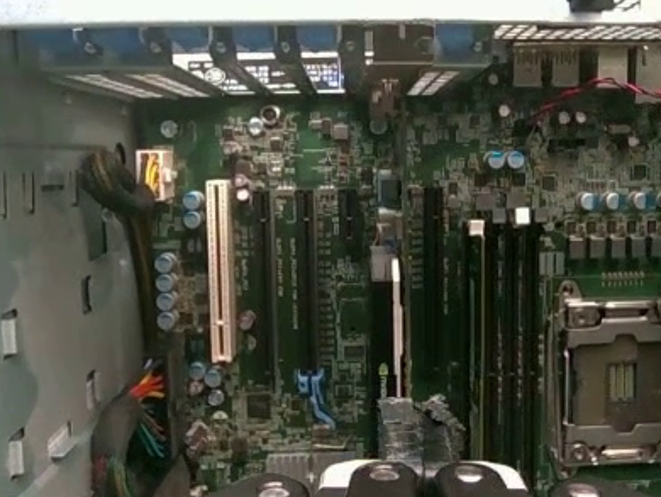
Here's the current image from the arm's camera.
Can you tell how far the spot at (127, 163) is from the camera? Round it. -> 12 inches.
What's the z-distance of the spot at (222, 479) from the camera? Round it. -> 14 inches.
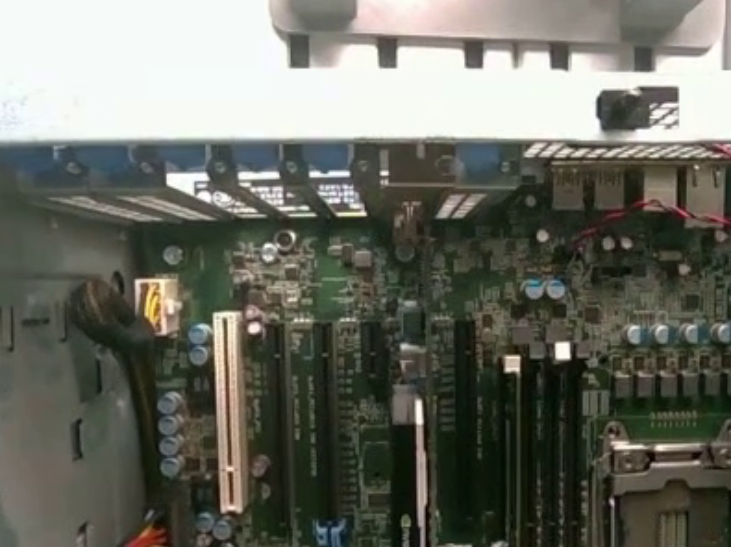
Can you tell how far the spot at (694, 100) is from the camera? Round it. -> 7 inches.
What's the z-distance of the spot at (598, 24) from the camera? Round it. -> 13 inches.
